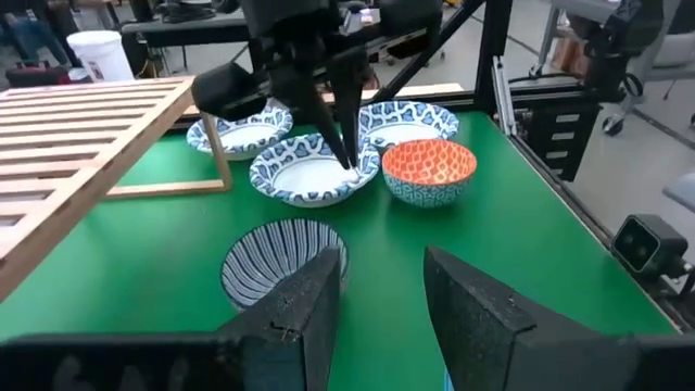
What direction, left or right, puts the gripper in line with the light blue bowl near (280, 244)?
Left.
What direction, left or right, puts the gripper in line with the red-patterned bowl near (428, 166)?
Right.
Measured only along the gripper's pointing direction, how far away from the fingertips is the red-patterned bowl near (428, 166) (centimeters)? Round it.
40 centimeters.
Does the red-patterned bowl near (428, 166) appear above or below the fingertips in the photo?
Above.
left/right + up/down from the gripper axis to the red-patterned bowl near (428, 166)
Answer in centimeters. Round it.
10 centimeters right, 8 centimeters down.
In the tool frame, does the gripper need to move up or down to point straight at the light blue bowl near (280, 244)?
Down.
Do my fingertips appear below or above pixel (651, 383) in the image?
Above.
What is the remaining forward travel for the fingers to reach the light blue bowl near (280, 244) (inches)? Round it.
9 inches.
